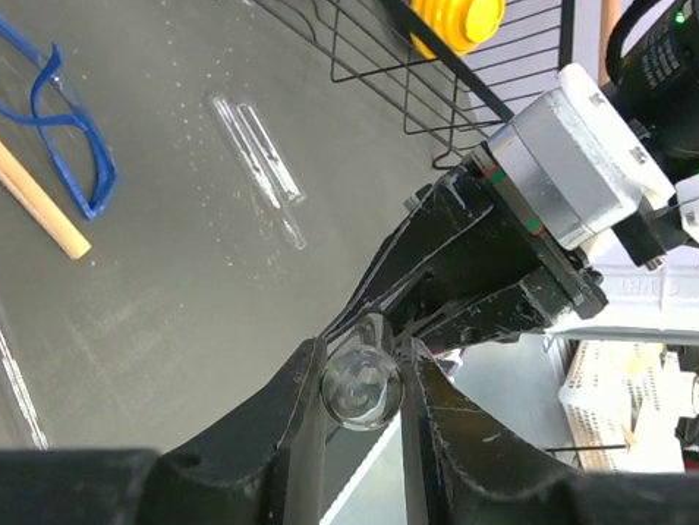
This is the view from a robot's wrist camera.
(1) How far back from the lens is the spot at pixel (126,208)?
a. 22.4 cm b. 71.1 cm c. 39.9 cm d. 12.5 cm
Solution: c. 39.9 cm
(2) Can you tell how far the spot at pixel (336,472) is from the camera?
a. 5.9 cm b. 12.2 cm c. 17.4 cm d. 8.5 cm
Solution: d. 8.5 cm
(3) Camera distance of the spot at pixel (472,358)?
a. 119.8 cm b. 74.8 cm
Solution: b. 74.8 cm
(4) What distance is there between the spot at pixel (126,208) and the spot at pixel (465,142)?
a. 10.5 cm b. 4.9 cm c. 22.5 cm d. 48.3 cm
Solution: d. 48.3 cm
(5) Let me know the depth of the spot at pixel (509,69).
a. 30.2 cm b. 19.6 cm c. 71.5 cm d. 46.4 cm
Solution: c. 71.5 cm
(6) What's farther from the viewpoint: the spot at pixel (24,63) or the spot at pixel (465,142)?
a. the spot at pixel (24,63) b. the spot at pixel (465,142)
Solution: b. the spot at pixel (465,142)
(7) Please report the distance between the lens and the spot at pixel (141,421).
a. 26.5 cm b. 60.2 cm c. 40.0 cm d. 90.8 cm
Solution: c. 40.0 cm
